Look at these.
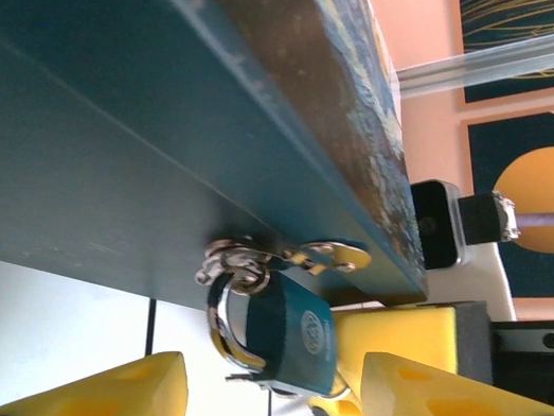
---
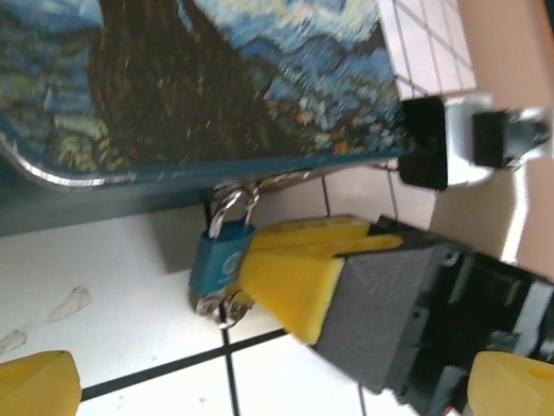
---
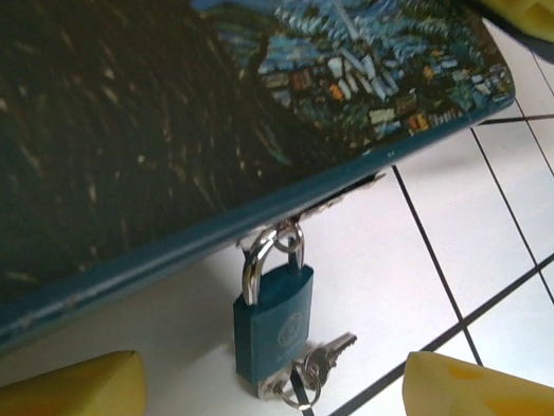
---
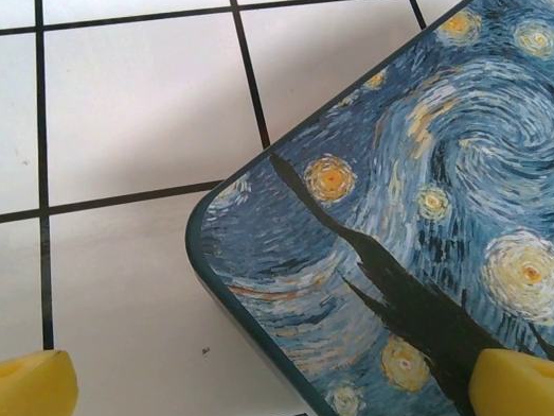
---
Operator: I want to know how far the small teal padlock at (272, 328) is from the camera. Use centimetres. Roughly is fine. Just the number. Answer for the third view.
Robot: 10
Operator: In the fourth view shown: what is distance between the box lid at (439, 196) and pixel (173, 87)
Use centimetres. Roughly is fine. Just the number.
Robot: 14
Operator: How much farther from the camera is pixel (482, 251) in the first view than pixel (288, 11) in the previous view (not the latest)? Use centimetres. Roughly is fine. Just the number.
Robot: 12
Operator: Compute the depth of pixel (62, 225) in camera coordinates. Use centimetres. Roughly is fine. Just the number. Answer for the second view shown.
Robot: 14
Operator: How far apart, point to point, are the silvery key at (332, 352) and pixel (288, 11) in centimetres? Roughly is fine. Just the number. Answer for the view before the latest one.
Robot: 11
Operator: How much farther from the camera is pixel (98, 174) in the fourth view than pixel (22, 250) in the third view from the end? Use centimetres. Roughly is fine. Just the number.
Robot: 5
